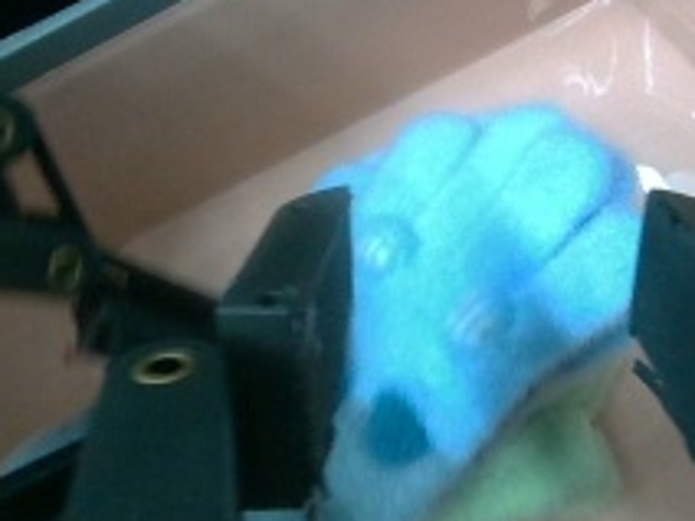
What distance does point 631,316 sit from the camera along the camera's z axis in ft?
0.410

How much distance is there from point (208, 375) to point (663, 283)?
0.194 ft

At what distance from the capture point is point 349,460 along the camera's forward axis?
0.140 meters

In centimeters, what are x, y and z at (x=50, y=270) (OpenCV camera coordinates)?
(-3.7, 0.1, 9.3)

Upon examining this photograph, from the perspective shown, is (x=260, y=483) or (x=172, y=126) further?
(x=172, y=126)

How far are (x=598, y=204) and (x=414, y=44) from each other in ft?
0.403

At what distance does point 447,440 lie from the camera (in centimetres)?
13.6

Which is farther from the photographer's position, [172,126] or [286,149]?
[286,149]

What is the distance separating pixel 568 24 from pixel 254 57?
113 millimetres

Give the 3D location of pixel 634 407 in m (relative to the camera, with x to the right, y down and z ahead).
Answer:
(0.077, 0.040, 0.186)

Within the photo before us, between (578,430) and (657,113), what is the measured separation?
11.7 centimetres

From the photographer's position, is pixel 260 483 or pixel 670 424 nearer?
pixel 260 483

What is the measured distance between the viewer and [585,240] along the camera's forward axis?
0.134 m

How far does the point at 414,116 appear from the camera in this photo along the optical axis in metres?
0.251

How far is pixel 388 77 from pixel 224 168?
6.6 cm

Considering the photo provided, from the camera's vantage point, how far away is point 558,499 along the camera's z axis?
0.157 m

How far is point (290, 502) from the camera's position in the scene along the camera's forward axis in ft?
0.267

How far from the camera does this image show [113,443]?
64 mm

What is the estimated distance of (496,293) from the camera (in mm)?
140

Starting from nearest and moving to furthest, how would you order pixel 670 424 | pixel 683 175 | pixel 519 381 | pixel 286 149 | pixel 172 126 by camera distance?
pixel 519 381 < pixel 670 424 < pixel 683 175 < pixel 172 126 < pixel 286 149

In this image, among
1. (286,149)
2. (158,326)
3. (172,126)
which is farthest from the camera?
(286,149)

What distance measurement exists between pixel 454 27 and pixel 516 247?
0.401ft

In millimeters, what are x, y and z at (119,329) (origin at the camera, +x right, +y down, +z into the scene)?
(-30, 9, 99)
